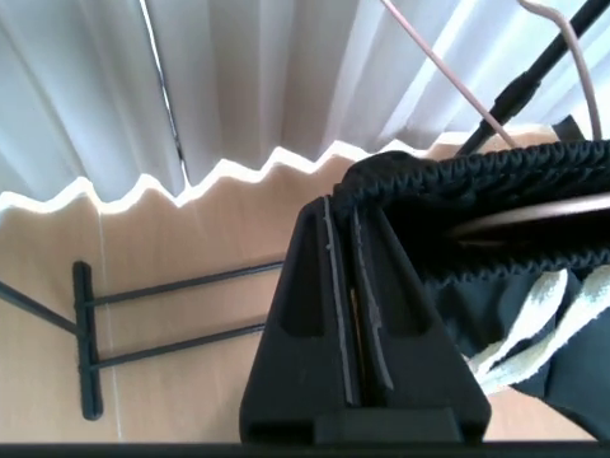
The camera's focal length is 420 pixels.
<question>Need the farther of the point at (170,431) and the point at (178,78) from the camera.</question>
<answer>The point at (170,431).</answer>
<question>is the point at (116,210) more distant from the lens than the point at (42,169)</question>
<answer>Yes.</answer>
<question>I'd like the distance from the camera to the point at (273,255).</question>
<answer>1299 millimeters.</answer>
